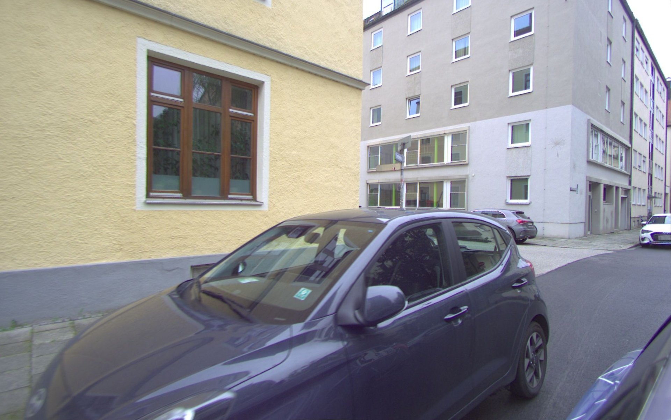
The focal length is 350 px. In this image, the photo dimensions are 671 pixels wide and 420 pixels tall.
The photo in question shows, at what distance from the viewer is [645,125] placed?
94.6 ft

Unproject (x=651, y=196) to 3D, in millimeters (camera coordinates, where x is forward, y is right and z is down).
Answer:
(30746, 28446, -842)

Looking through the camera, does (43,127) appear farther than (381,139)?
No

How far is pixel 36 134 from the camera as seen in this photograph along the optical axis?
3.95 m

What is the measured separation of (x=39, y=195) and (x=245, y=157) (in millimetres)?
2823

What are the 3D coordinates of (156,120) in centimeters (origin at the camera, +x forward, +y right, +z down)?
(491, -248, -116)

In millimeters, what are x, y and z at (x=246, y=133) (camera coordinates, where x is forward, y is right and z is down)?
(6163, -1498, -1244)

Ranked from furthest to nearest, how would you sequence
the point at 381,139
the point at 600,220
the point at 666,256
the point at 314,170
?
1. the point at 381,139
2. the point at 600,220
3. the point at 666,256
4. the point at 314,170

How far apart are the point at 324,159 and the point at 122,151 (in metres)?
3.38

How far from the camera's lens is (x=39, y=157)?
3.98 m

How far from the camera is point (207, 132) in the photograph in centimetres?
585

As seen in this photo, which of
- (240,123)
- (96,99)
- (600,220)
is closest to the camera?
(96,99)

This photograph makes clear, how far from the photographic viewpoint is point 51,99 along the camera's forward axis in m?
4.03

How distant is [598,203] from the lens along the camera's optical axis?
19702 millimetres

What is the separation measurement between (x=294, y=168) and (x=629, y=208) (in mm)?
29209

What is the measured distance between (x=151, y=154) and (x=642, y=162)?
3546 centimetres

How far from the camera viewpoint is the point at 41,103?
396cm

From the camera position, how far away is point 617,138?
22064 mm

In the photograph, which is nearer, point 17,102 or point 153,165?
point 17,102

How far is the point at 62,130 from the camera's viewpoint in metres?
4.11

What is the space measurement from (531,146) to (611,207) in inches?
294

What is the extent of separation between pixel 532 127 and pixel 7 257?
2004 cm
